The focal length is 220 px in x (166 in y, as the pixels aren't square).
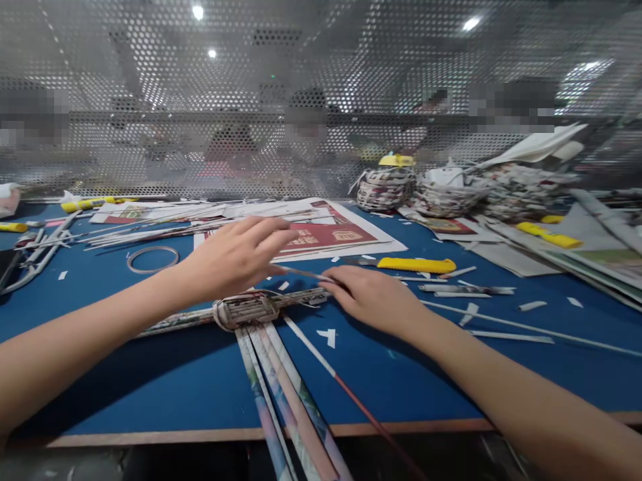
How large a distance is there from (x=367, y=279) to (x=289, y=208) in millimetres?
402

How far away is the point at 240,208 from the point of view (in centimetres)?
54.3

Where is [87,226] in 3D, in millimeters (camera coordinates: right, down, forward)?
(-519, -43, 353)

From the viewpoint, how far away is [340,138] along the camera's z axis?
156.9 cm

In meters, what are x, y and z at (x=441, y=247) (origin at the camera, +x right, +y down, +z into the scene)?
(0.229, 0.017, 0.551)

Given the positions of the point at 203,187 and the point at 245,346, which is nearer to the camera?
the point at 245,346

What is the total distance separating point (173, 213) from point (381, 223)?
1.713 ft

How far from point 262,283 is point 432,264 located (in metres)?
0.299

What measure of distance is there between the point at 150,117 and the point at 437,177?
5.420 m

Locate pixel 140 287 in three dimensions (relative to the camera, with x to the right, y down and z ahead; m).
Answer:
(-0.144, 0.053, 0.142)

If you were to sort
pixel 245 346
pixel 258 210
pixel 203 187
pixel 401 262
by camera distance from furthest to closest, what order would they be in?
pixel 203 187, pixel 258 210, pixel 401 262, pixel 245 346

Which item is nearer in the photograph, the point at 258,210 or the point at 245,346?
the point at 245,346

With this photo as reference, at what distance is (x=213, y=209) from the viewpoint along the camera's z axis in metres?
0.505

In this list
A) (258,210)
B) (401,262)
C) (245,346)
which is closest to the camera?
(245,346)

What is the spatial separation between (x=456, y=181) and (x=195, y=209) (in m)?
0.673

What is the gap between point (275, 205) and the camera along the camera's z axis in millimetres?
607

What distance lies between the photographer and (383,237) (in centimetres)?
53.3

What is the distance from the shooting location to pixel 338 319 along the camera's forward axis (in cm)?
30.1

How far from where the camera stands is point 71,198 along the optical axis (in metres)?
0.406

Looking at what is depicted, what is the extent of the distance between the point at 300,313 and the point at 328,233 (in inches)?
10.48

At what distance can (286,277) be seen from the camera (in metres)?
0.352

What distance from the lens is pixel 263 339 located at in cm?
23.9
